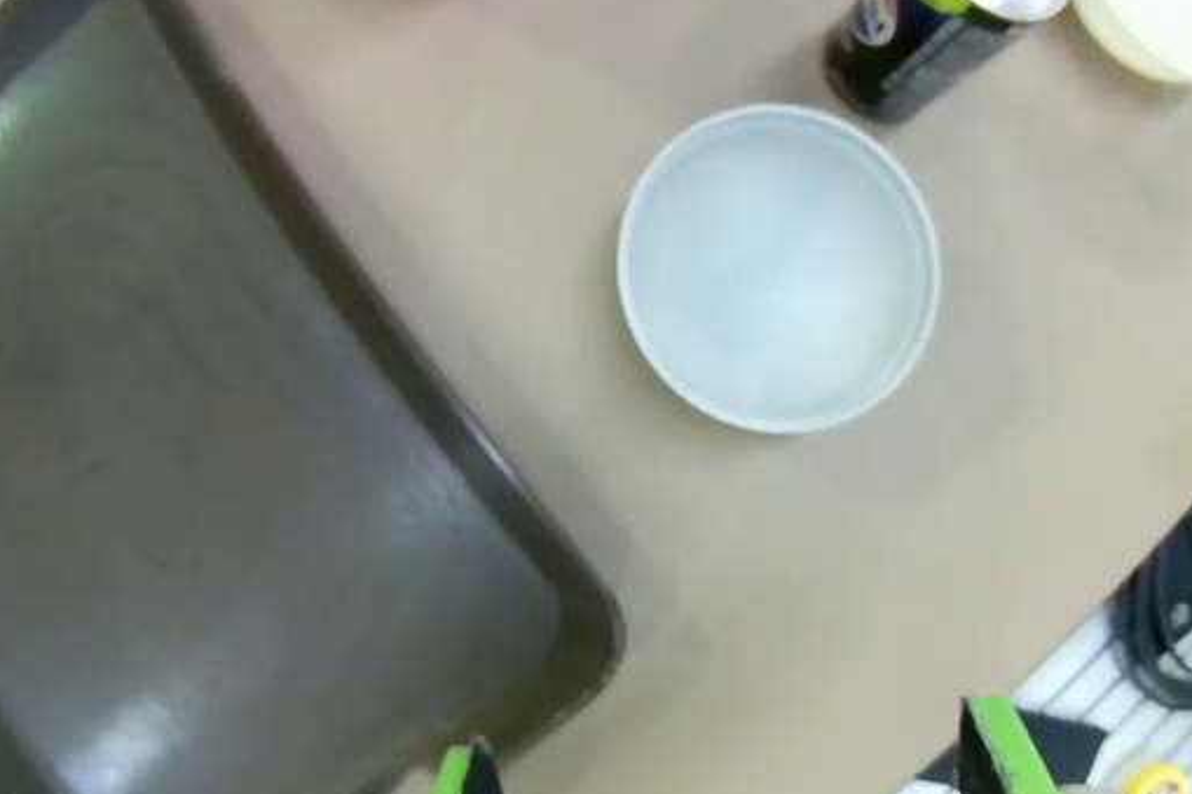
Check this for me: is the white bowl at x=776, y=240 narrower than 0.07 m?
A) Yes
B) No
B) No
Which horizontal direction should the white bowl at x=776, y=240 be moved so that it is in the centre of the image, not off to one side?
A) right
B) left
B) left
